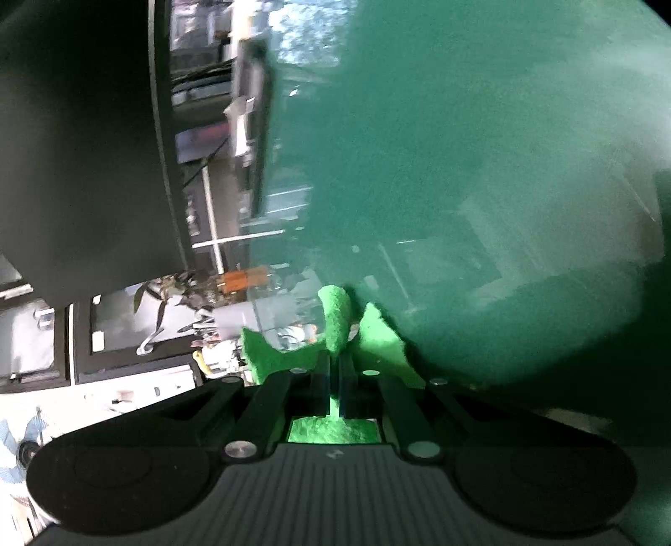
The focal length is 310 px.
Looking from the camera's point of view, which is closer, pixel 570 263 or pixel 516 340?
pixel 570 263

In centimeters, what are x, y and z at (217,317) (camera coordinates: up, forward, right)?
(-6.4, 63.4, -24.7)

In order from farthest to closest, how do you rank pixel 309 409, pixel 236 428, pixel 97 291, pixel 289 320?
1. pixel 97 291
2. pixel 289 320
3. pixel 309 409
4. pixel 236 428

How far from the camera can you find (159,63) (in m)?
0.214

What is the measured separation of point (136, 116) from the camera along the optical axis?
261 mm

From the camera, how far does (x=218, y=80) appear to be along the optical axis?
2.138m

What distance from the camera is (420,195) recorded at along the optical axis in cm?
12.4

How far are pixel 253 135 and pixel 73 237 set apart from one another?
0.312 m

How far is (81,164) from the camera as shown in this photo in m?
0.262

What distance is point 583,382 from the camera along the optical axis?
6.7 centimetres

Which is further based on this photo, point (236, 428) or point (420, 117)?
point (420, 117)

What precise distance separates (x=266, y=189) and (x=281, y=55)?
0.165 metres

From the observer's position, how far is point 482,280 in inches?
4.00

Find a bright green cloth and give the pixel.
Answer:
(337, 323)

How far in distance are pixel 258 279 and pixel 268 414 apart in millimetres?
478

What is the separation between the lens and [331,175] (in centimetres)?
19.7

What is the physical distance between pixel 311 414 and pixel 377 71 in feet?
0.508

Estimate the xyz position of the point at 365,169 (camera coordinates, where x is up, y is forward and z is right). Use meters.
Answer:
(0.063, 0.158, 0.017)
